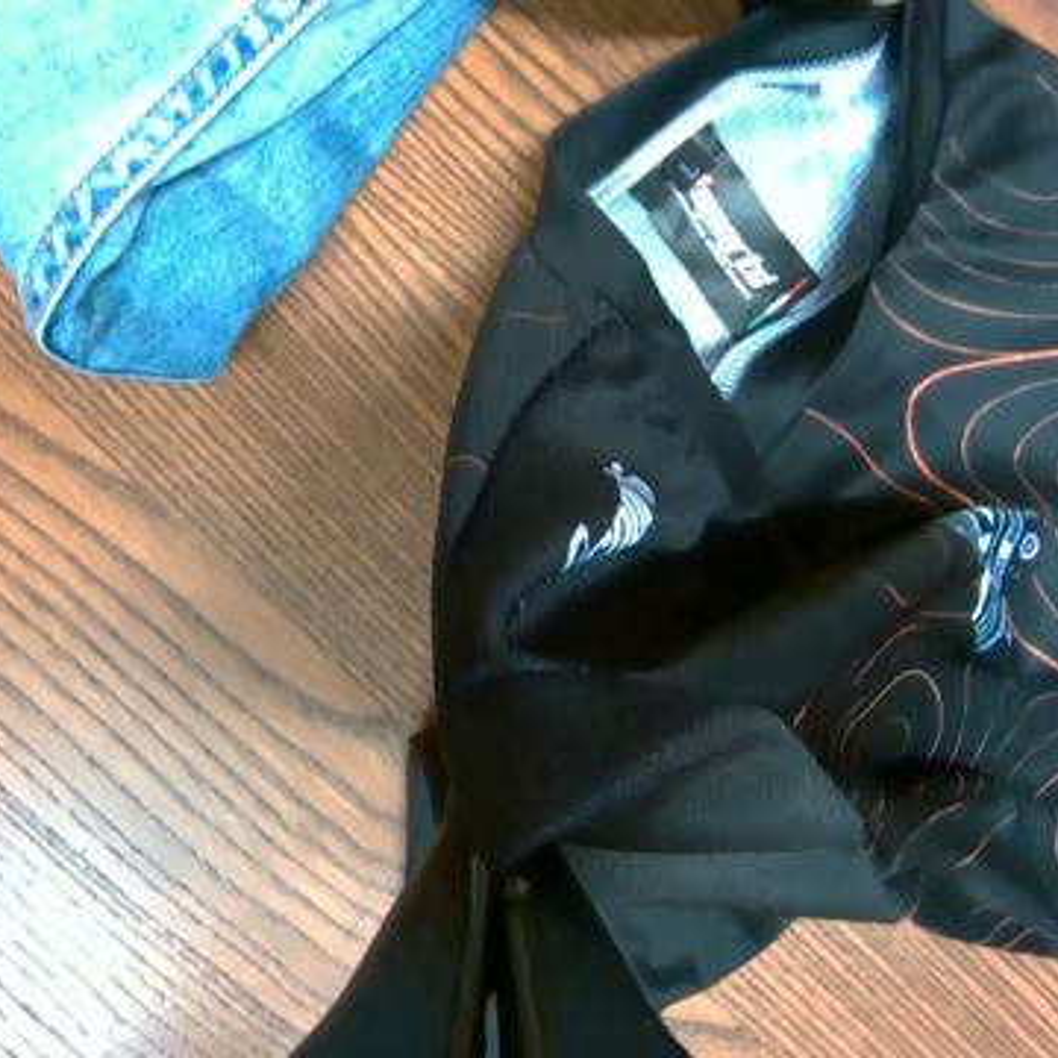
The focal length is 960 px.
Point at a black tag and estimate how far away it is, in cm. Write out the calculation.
Position in the image: (747, 268)
Opposite edges: (668, 155), (778, 312)
Size in pixels = sqrt((778 - 668)**2 + (312 - 155)**2) = 192 px
Real size ~ 5.1 cm
Distance = focal length * real size / size in pixels = 960 * 5.1 / 192 = 25.5 cm
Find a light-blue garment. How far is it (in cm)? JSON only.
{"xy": [154, 133], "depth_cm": 21.2}
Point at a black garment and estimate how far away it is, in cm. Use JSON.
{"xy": [1009, 559], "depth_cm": 25.7}
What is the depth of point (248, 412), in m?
0.25
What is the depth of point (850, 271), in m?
0.26
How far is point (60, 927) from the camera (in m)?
0.25
